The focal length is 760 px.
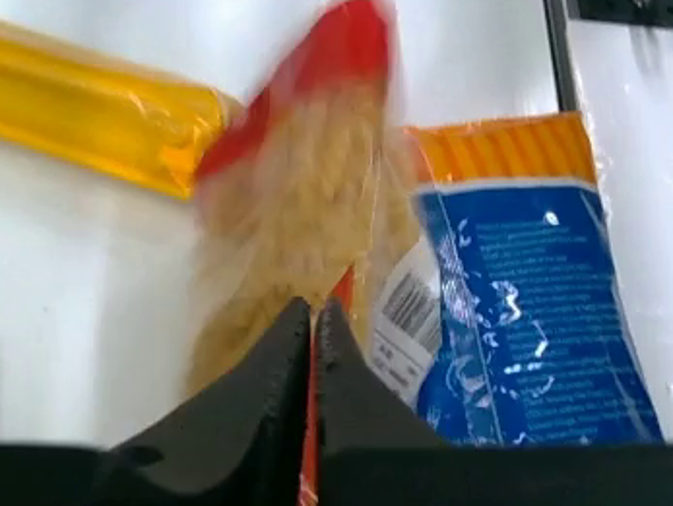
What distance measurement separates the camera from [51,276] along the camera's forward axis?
1.173ft

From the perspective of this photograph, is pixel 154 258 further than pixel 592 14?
No

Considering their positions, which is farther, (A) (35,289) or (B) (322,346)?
(A) (35,289)

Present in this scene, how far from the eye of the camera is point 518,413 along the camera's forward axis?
309 mm

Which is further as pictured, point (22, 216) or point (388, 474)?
point (22, 216)

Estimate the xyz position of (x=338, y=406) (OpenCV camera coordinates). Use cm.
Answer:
(0.0, 1.9, 9.3)

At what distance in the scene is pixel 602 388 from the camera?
32.2cm

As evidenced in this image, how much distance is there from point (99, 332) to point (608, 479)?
341mm

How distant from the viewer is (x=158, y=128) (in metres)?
0.352

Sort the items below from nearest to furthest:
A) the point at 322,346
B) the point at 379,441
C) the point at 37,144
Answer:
the point at 379,441, the point at 322,346, the point at 37,144

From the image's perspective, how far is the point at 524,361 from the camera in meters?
0.316

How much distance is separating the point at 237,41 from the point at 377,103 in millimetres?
226

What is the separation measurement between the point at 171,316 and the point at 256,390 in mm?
269

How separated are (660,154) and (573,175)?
9.5cm

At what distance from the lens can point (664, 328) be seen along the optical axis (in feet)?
1.272

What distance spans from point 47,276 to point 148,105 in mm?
93

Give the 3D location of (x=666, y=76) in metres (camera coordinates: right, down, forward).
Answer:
(0.197, -0.106, 0.449)

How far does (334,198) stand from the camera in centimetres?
20.6

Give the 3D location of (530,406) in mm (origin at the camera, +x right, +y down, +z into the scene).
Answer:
(79, 62, 310)

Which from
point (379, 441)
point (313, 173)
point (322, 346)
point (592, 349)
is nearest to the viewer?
point (379, 441)

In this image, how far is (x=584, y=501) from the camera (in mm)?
33

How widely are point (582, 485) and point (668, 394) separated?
378 millimetres

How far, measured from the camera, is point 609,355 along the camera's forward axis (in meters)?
0.329
